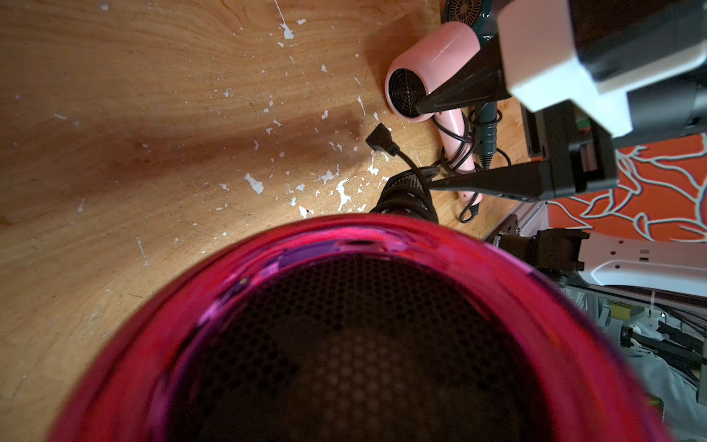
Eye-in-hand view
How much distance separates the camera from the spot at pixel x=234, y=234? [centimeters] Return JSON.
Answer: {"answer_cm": 21.6}
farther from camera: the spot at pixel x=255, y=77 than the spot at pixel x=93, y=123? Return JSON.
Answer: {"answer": true}
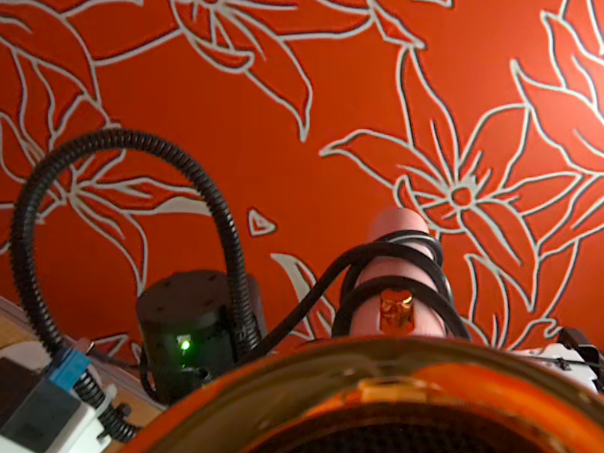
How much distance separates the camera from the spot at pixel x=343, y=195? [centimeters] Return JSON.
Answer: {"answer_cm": 70.2}
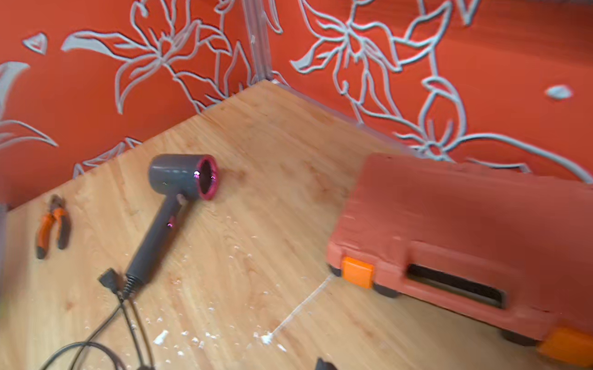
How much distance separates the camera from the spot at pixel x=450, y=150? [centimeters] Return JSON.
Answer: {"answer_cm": 55.4}
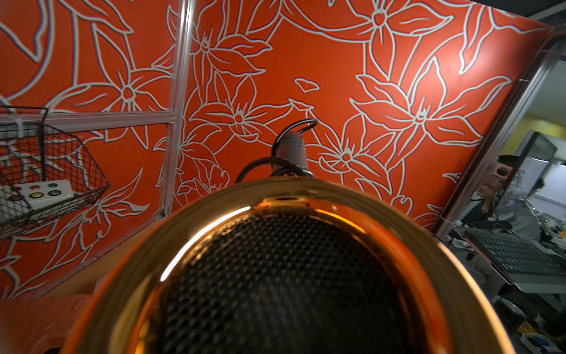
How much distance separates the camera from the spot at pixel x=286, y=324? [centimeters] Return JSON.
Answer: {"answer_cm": 6.3}
